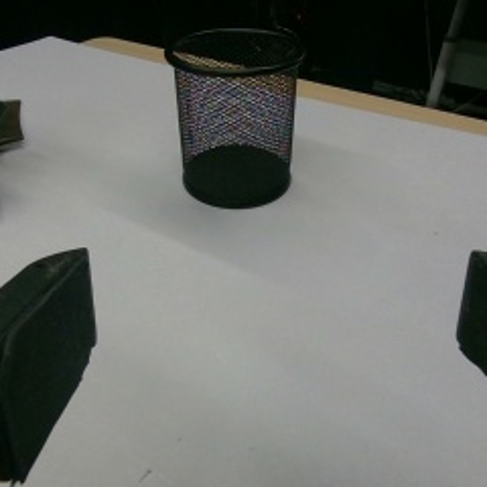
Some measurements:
the cup @ 254,128 camera distance (mm) = 277
the cup @ 254,128_width (mm) = 75
true length of the cup @ 254,128 (mm) = 127
